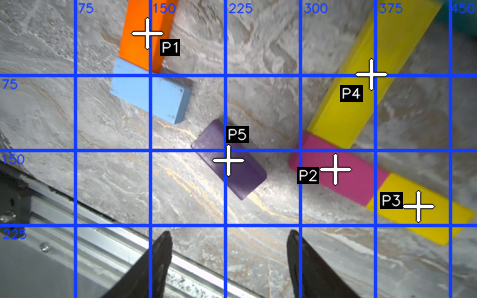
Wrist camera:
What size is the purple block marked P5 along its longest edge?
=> 5.9 centimeters.
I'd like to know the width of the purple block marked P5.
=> 3.0 centimeters.
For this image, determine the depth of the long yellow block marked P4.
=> 10.6 centimeters.
